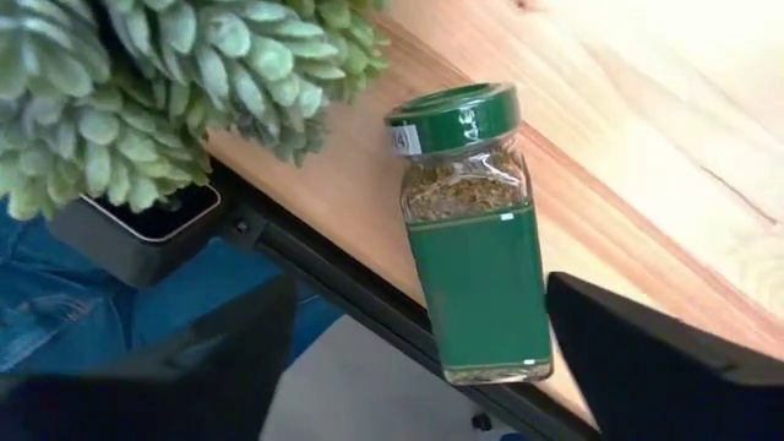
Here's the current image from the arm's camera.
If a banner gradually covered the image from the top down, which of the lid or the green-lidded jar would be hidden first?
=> The lid.
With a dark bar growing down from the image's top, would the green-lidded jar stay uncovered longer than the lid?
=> Yes.
